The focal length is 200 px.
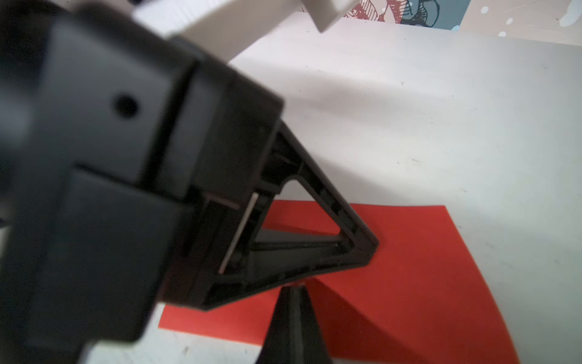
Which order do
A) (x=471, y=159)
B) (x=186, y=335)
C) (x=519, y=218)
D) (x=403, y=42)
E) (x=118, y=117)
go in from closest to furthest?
(x=118, y=117) → (x=186, y=335) → (x=519, y=218) → (x=471, y=159) → (x=403, y=42)

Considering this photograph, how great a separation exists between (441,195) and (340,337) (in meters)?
0.101

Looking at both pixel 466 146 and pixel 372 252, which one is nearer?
pixel 372 252

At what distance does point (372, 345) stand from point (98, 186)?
110 millimetres

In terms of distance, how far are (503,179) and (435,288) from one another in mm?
93

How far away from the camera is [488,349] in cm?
8.5

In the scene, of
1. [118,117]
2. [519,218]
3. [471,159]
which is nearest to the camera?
[118,117]

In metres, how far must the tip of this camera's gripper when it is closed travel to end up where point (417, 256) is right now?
0.069

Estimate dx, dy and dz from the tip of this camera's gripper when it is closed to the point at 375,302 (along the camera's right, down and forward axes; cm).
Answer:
(3.9, 0.5, 0.3)

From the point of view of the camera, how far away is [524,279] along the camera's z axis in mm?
100

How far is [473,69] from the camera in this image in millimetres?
225

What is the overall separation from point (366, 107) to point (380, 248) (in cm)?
12.9

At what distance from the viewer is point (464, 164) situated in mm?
145

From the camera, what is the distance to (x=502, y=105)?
0.183 metres

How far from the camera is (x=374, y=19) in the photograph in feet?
1.235

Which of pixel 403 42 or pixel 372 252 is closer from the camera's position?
pixel 372 252

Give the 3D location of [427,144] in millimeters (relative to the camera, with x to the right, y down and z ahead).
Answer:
(105, -26, 159)

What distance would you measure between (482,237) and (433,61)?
0.214 meters

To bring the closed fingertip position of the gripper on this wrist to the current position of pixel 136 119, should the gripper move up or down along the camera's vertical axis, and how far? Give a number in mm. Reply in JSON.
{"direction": "up", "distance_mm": 62}

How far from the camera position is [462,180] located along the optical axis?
13.7 cm

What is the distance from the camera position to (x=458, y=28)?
0.325 m

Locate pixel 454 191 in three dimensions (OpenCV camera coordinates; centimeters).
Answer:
(10.5, 0.7, 13.2)

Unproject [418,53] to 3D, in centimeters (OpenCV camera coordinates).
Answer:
(15.9, -14.7, 25.5)

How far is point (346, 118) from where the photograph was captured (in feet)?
0.604

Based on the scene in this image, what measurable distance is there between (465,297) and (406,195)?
0.056 metres

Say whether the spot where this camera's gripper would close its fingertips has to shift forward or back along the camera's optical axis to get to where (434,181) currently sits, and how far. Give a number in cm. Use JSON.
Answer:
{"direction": "forward", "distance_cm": 4.2}
